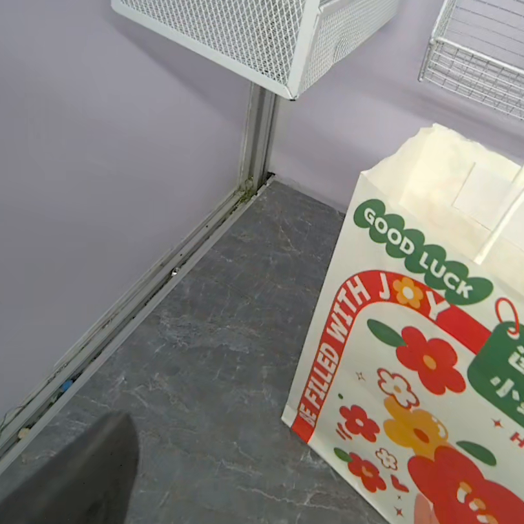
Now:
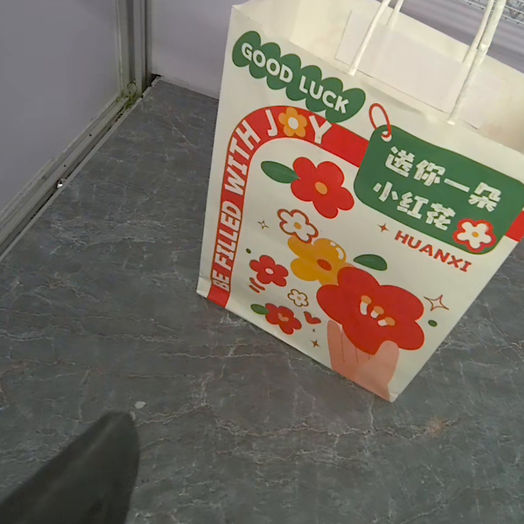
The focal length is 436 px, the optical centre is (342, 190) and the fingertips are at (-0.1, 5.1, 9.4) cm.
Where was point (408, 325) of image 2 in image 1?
out of view
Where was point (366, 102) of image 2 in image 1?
[493, 294]
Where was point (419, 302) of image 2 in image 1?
out of view
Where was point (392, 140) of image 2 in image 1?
[519, 339]
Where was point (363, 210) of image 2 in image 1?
[475, 398]
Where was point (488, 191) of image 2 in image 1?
out of view
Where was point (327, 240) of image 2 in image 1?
[429, 414]
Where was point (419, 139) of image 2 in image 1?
out of view
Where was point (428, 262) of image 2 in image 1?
out of view
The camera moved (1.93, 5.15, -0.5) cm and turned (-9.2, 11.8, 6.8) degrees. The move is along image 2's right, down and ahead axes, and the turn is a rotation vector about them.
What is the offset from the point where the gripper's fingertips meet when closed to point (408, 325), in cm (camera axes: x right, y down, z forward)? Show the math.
Match in image 1: out of view, so can't triangulate
Estimated depth ≈ 33.8 cm
Right of the camera ≈ 5.1 cm
Down from the camera ≈ 9.8 cm
Offset = (right, down, depth) - fingertips = (5.1, 9.8, 33.8) - (-0.1, 5.1, 9.4) = (5.2, 4.7, 24.4) cm
Would the fingertips close on that exact spot? no
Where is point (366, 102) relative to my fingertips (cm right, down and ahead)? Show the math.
Match in image 1: (493, 294)
Lens distortion: small, but non-square pixels can throw off triangulation
Estimated depth ≈ 24.3 cm
Right of the camera ≈ 1.3 cm
Down from the camera ≈ -4.6 cm
Offset = (right, down, depth) - fingertips = (1.3, -4.6, 24.3) - (-0.1, 5.1, 9.4) = (1.4, -9.7, 14.9) cm
Would the fingertips close on that exact spot? no
